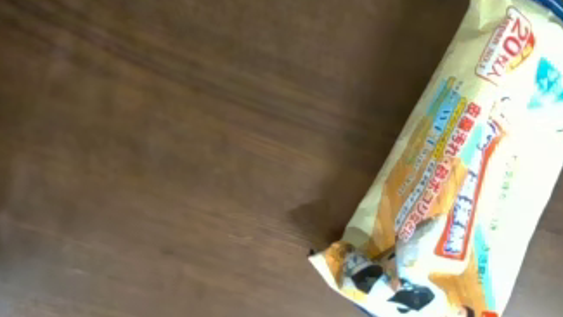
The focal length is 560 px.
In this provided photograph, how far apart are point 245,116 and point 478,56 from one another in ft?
0.440

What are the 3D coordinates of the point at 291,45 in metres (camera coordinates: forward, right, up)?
(0.326, 0.007, 0.065)

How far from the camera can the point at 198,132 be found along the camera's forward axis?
1.080ft

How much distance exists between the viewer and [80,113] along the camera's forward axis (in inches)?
12.76

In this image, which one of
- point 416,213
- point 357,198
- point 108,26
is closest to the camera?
point 416,213

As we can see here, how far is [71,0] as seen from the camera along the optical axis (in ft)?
1.035

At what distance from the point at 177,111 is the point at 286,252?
105 millimetres

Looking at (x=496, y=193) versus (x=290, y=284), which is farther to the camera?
(x=290, y=284)

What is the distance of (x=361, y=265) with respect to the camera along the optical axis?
0.996 feet

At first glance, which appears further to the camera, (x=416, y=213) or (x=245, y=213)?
(x=245, y=213)

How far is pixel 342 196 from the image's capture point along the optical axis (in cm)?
34.0

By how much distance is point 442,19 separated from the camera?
0.328 m

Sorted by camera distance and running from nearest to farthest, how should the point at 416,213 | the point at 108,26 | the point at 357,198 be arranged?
the point at 416,213 → the point at 108,26 → the point at 357,198

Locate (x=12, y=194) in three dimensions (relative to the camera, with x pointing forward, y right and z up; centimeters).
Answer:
(32.8, -14.8, -2.0)

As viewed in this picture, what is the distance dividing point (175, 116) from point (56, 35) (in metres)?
0.075

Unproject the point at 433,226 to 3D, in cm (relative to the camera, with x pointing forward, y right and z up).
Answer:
(28.8, 8.0, -3.5)

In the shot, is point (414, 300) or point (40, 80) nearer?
point (414, 300)

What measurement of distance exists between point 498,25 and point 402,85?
0.070 metres

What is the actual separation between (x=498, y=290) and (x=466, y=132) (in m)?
0.111

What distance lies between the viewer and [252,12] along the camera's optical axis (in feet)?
1.056

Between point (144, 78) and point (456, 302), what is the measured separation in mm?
214

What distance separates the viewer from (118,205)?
1.091 feet

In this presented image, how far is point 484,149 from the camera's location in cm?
30.2
